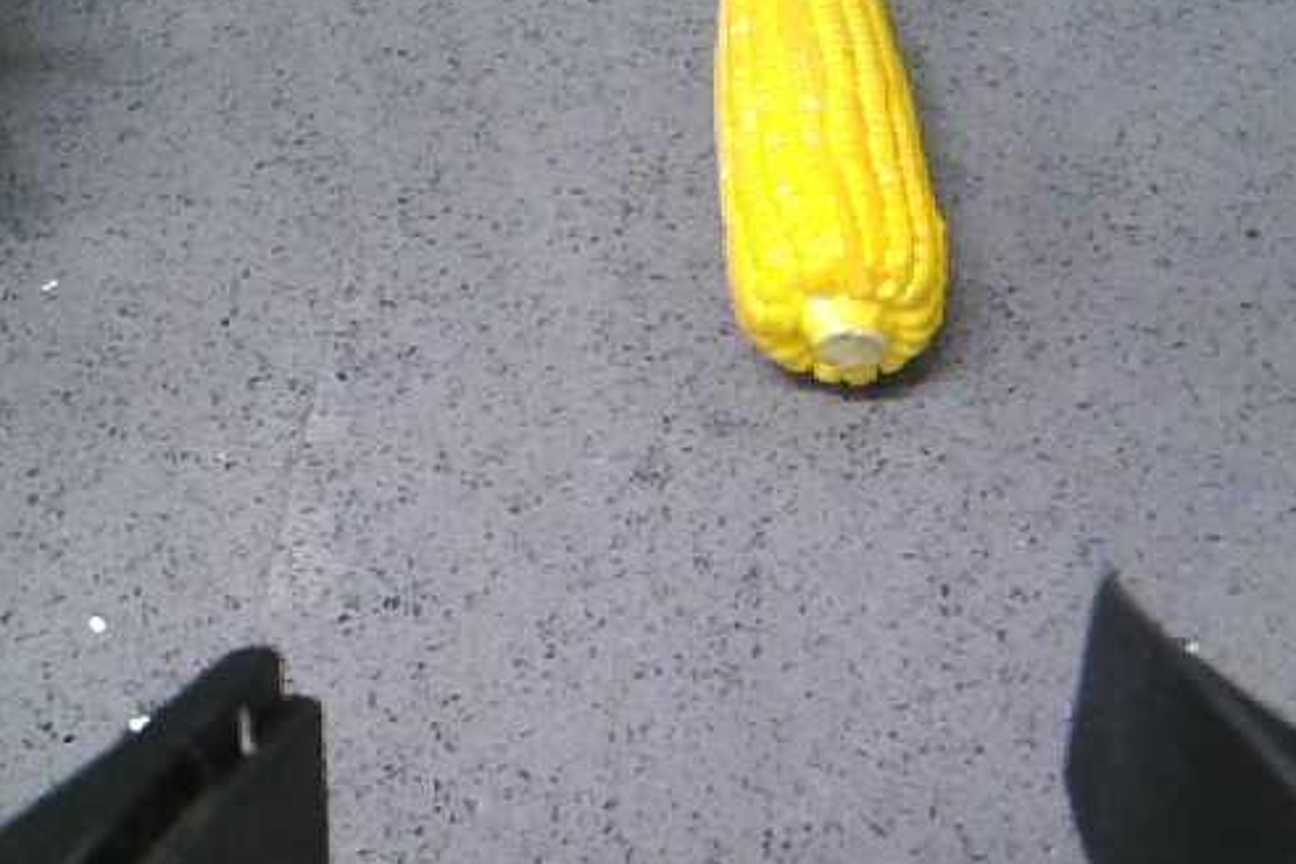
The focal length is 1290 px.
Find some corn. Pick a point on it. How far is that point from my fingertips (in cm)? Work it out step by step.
Where the fingertips would meet: at (696, 730), depth ≈ 11.7 cm
Corn: at (838, 254), depth ≈ 28.3 cm
Forward = object depth - fingertip depth = 28.3 - 11.7 = 16.6 cm
Right of the fingertips ≈ 3.5 cm
Down from the fingertips ≈ -5.8 cm
Distance = √(forward² + right² + down²) = √(16.6² + 3.5² + (-5.8)²) = 17.9 cm
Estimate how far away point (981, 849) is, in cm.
25.0
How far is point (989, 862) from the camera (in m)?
0.248
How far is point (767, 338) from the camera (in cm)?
29.5
